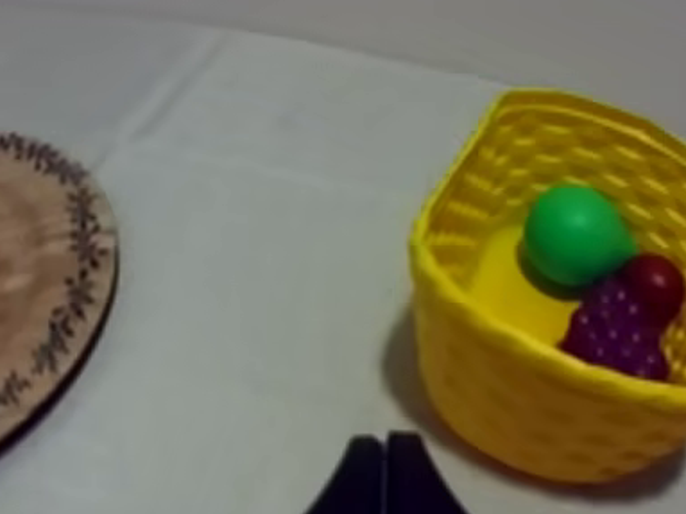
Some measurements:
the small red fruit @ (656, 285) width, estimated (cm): 4
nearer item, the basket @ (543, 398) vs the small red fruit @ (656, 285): basket
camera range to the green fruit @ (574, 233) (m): 0.42
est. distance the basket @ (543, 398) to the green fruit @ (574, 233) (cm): 16
